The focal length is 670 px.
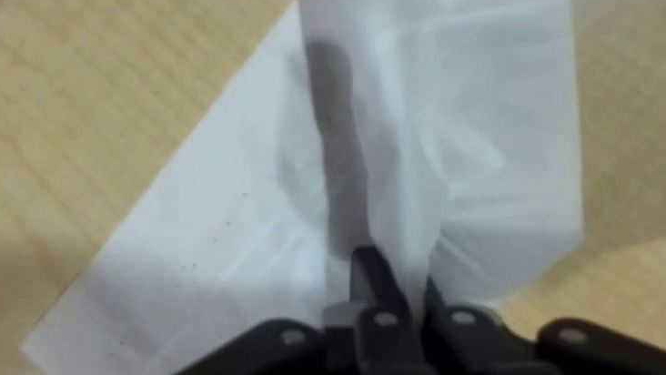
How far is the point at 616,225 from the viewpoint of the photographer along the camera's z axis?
6.89 inches

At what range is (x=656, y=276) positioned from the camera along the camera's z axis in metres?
0.177

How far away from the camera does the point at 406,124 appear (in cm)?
15.9

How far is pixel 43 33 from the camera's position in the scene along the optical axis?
164 mm

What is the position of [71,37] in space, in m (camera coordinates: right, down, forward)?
(-0.066, -0.038, 0.165)

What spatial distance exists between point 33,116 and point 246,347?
0.093 metres

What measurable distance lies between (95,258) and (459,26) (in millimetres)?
108

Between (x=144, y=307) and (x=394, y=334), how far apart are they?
7.8 cm

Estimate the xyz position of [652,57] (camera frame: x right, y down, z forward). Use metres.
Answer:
(0.076, -0.030, 0.170)

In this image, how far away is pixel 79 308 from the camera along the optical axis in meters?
0.174

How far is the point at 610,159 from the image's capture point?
173mm

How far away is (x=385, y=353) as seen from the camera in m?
0.117

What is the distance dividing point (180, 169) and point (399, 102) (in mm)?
57

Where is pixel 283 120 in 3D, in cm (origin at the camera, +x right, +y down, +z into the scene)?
(-1.2, -1.6, 16.5)

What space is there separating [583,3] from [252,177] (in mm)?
89

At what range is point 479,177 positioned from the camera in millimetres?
167

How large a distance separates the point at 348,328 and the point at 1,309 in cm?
10.3

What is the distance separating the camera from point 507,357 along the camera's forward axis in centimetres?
11.7
